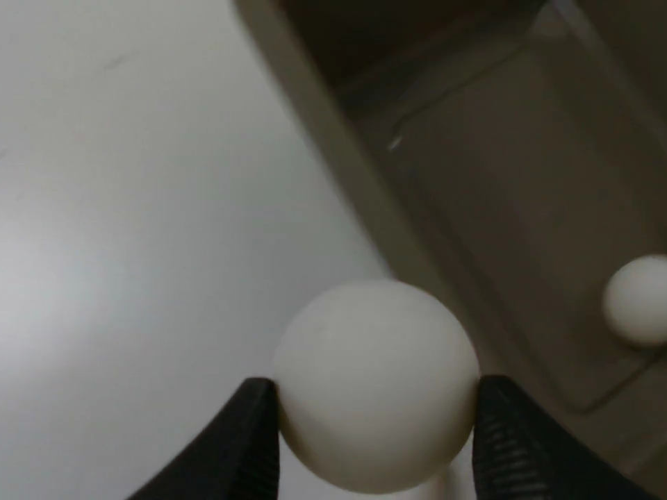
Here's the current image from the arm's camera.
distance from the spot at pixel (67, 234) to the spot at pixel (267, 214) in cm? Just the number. 9.3
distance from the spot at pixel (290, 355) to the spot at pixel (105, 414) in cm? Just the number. 19.1
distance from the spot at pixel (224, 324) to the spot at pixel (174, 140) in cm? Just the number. 9.7
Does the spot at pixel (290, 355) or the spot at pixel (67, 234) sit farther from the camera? spot at pixel (67, 234)
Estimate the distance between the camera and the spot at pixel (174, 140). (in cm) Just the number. 31.8
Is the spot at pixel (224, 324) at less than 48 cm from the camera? Yes
